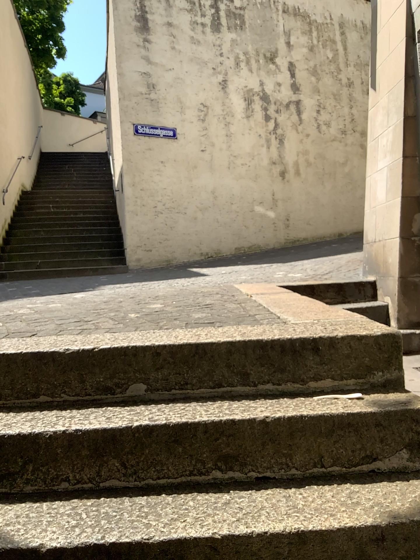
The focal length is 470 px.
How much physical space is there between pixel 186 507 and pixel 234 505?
0.13 metres

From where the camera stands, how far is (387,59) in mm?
3609

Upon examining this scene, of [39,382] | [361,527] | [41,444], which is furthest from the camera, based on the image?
[39,382]

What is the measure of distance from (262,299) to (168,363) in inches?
38.2

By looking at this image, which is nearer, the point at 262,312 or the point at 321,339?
the point at 321,339

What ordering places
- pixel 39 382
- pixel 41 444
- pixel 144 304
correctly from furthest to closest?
pixel 144 304
pixel 39 382
pixel 41 444

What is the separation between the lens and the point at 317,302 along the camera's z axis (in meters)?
2.27

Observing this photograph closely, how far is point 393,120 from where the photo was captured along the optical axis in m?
3.61

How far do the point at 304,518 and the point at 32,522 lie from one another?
681 mm

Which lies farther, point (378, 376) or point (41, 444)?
point (378, 376)

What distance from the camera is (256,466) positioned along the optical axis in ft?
4.53

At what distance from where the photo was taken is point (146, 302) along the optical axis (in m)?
2.67

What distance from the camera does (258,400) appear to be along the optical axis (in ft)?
5.03

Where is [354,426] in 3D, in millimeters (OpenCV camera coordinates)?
(422, 435, 1383)

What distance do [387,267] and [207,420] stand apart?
2764 mm

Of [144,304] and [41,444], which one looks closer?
[41,444]

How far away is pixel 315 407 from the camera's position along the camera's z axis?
56.6 inches

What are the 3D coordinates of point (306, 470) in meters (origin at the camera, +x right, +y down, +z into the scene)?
(0.28, 0.56, 1.38)

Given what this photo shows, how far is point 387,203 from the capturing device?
3.75 metres

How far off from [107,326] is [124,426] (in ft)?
2.36

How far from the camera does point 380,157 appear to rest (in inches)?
148

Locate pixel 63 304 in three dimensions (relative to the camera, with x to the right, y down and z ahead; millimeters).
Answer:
(-837, 146, 2672)

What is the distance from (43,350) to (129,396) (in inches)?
13.1
